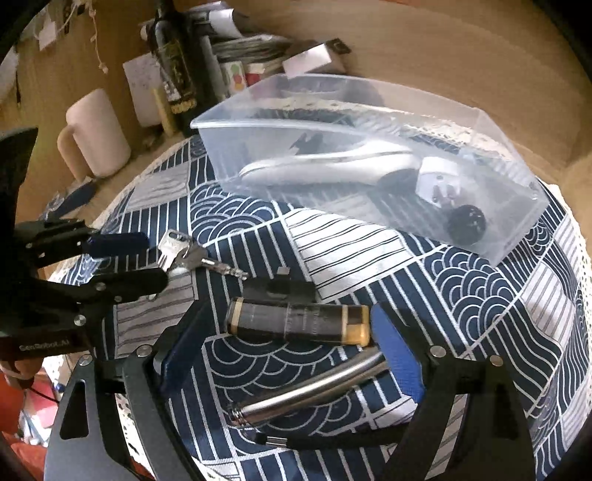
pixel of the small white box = [309, 61]
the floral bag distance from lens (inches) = not found
